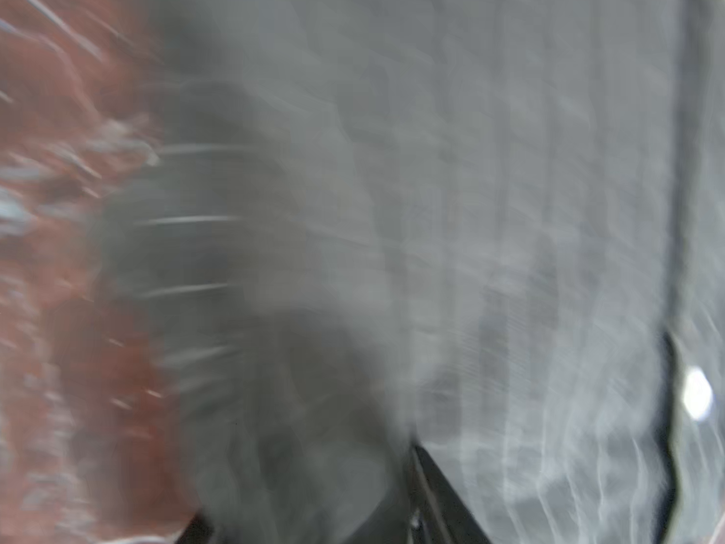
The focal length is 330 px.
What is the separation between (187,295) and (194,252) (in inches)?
0.44

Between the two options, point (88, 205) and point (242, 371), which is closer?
point (88, 205)

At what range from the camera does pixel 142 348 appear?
8.1 centimetres

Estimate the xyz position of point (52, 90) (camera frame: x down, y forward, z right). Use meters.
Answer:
(-0.038, 0.068, -0.069)

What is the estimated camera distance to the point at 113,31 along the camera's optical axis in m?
0.071

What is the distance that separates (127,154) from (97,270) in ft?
0.089

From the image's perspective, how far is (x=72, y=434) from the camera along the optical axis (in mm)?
77

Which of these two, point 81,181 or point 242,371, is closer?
point 81,181

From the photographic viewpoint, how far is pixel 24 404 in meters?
0.072

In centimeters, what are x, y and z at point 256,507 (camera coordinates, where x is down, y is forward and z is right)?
(6.6, 9.5, -3.2)

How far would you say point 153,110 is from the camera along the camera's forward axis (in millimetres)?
77

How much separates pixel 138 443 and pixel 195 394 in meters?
0.019

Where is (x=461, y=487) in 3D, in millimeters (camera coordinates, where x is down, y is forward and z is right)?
(73, 121, 35)

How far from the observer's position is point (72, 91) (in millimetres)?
69

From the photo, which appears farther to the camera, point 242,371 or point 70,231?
point 242,371

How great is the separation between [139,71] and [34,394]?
7.7 centimetres

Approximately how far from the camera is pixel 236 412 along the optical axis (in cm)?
9.3

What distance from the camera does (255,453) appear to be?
0.096 metres

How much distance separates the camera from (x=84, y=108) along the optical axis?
0.071 m

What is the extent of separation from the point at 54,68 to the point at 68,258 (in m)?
0.039
